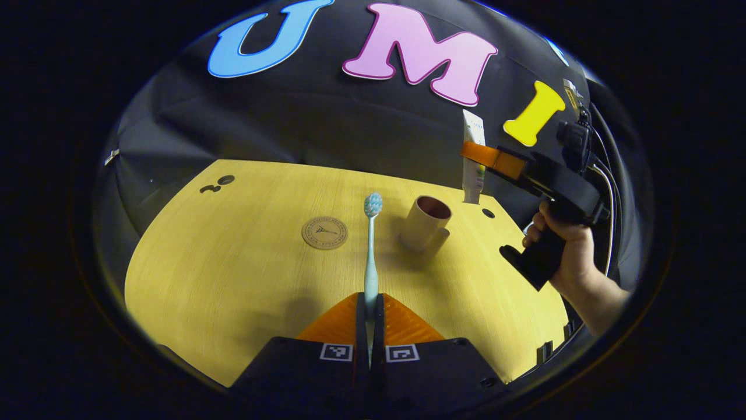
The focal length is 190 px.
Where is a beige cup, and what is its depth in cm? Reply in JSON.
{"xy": [423, 229], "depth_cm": 32.8}
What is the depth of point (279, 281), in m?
0.251
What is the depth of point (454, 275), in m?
0.329
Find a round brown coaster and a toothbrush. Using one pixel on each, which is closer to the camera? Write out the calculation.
Round brown coaster: at (324, 231), depth ≈ 36.5 cm
Toothbrush: at (374, 202), depth ≈ 16.0 cm
Depths: 16.0 < 36.5
Answer: toothbrush
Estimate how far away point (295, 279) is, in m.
0.263
